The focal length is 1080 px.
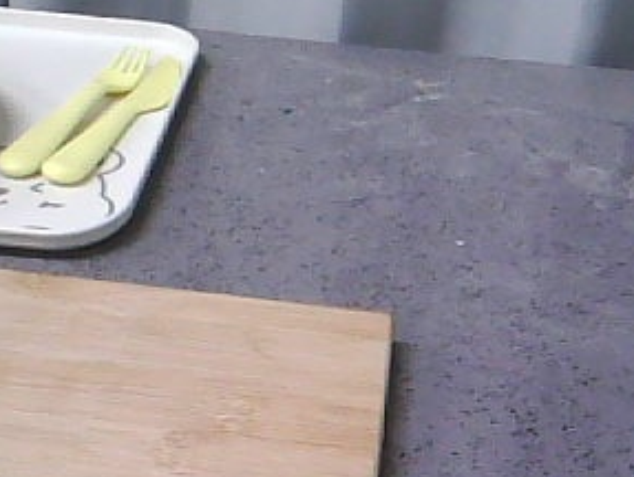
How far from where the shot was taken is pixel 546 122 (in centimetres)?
64.9

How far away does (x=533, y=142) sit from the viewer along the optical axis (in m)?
0.62

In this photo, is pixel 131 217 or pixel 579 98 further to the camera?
pixel 579 98

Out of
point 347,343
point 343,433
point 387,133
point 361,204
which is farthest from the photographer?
point 387,133

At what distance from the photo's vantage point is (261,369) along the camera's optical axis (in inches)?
15.80

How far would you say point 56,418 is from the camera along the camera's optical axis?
37.3 cm

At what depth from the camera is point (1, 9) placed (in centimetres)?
70.0

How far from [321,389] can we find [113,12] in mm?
462

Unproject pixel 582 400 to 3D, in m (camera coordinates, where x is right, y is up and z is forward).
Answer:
(0.104, -0.064, 0.423)

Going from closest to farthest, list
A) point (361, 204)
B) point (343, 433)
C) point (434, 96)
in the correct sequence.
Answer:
1. point (343, 433)
2. point (361, 204)
3. point (434, 96)

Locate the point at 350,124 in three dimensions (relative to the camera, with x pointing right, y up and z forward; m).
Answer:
(0.019, 0.065, 0.630)

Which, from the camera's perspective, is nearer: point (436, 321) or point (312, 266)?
point (436, 321)

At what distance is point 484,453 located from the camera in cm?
39.2

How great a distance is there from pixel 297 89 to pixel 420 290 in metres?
0.22

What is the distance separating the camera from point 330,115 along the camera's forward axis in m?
0.64

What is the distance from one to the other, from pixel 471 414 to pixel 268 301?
93 millimetres

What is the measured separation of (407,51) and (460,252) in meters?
0.25

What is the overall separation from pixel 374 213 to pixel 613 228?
120mm

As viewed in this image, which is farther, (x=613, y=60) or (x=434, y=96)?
(x=613, y=60)

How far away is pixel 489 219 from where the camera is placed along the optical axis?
1.789ft

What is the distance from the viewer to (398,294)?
481mm

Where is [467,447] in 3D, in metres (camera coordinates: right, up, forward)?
(0.055, -0.077, 0.394)

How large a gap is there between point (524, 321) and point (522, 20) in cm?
32.7
